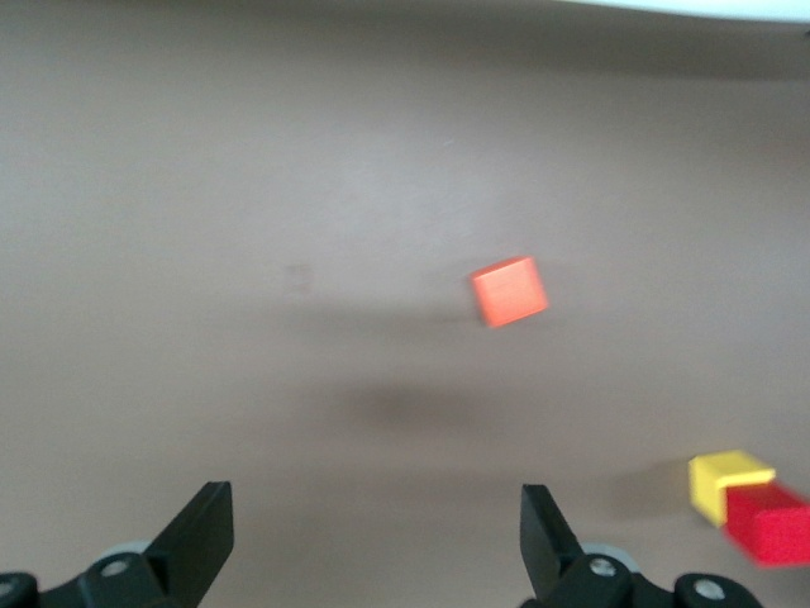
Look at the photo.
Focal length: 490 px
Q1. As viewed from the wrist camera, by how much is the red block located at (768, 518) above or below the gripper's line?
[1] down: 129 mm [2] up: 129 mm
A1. 1

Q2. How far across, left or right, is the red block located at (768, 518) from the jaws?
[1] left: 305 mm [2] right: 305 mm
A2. 2

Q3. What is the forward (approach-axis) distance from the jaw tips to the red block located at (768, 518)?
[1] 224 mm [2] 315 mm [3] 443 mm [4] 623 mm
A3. 1

